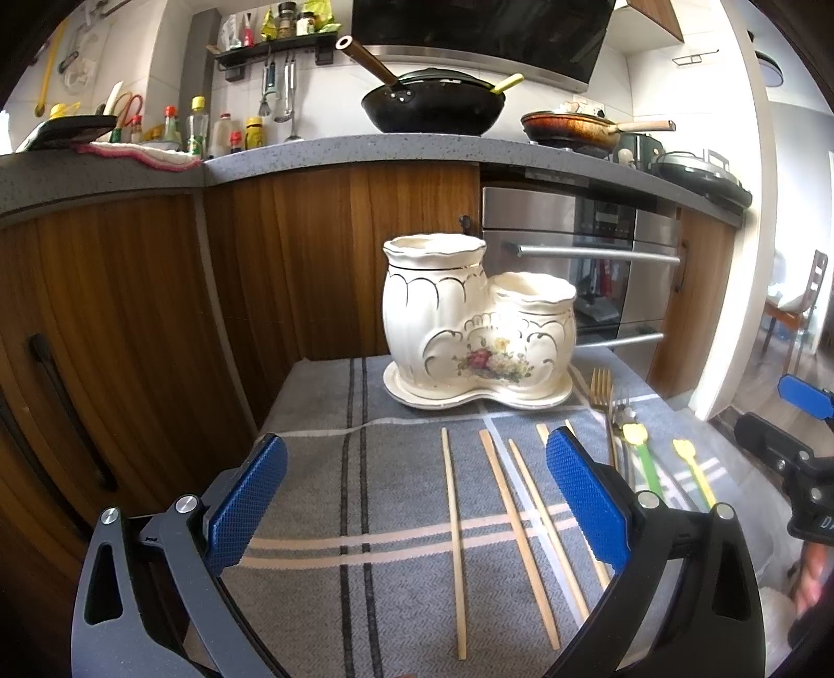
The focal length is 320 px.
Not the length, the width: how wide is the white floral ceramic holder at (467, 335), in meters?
0.164 meters
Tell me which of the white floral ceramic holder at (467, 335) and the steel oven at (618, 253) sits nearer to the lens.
The white floral ceramic holder
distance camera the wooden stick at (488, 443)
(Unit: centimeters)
26.1 centimeters
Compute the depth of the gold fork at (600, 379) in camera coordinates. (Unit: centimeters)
31.6 centimeters
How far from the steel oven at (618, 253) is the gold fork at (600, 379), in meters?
0.388 meters
